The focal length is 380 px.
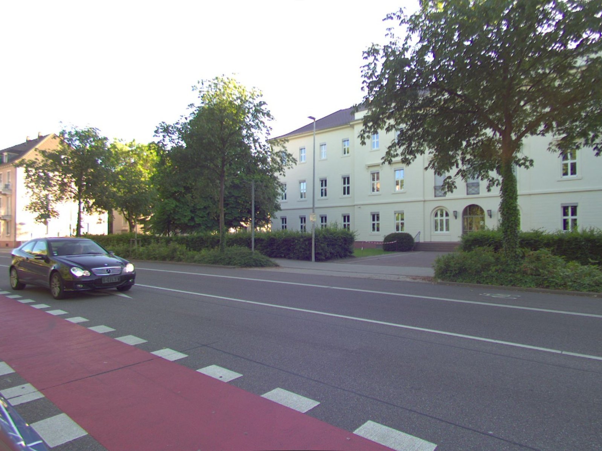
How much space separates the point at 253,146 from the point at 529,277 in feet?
41.3

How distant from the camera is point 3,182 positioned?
176 ft

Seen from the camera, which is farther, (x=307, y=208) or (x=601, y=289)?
(x=307, y=208)

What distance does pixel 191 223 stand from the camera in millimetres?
32808

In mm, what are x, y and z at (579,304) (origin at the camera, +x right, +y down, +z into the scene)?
(6115, 1685, 8217)

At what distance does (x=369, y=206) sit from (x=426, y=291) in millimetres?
28158

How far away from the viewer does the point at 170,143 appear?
21.5 meters

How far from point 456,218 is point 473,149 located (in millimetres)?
18068

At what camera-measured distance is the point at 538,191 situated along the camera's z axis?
92.8 feet

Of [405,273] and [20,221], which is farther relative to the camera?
[20,221]

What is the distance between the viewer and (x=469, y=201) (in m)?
31.7

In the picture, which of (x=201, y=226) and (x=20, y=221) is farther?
(x=20, y=221)

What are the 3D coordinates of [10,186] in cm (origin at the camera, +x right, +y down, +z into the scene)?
(-4003, -518, 5181)

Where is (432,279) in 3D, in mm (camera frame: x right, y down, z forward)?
(4706, 1881, 13370)

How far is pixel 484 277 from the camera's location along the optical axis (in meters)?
11.5

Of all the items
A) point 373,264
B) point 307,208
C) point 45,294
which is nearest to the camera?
point 45,294

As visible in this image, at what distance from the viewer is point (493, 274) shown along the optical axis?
11.5m

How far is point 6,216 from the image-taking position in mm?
52519

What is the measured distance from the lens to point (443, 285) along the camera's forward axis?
11784 mm

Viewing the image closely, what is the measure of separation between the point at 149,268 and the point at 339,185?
85.7 ft

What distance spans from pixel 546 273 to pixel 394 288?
4.41 m

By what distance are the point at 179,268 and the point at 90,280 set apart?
951 cm

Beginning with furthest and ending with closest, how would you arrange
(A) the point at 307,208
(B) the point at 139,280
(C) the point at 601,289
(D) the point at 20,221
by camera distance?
(D) the point at 20,221 > (A) the point at 307,208 > (B) the point at 139,280 > (C) the point at 601,289
